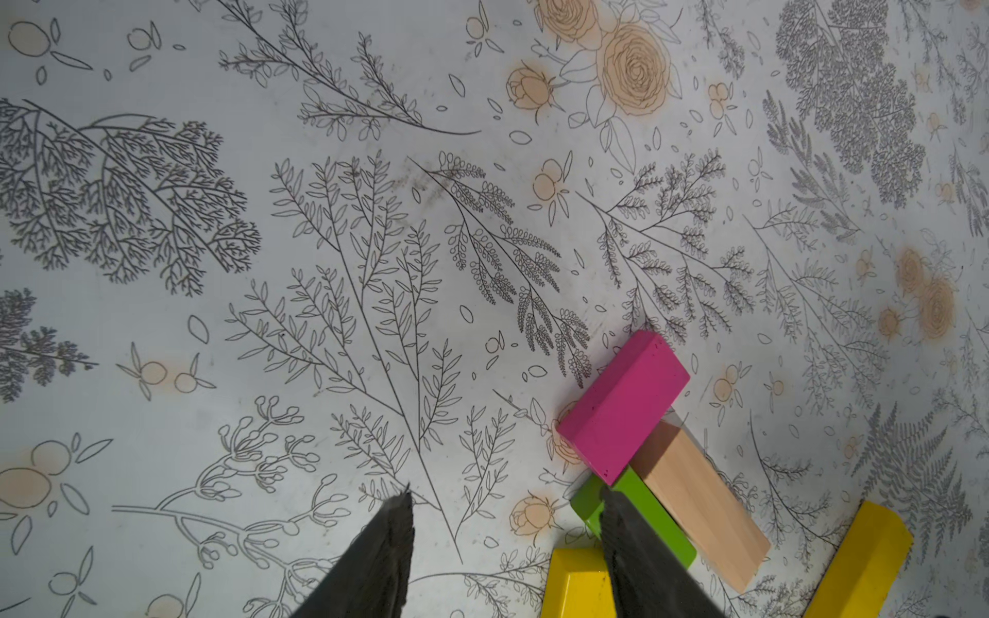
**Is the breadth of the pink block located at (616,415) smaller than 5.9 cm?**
Yes.

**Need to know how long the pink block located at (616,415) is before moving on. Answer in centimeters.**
6.1 cm.

